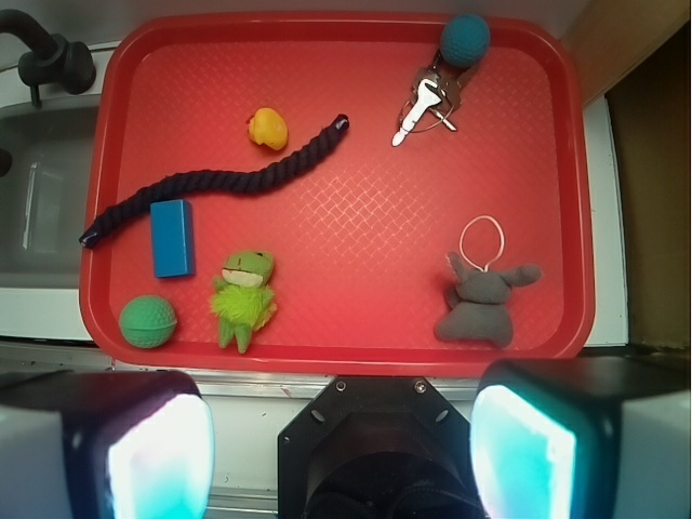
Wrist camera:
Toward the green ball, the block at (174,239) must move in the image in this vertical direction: down.
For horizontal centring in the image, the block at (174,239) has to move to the right.
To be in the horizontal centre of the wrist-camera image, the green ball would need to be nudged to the right.
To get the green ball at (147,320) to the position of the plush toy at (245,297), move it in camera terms 7.5cm to the right, 1.7cm up and 0.2cm forward.
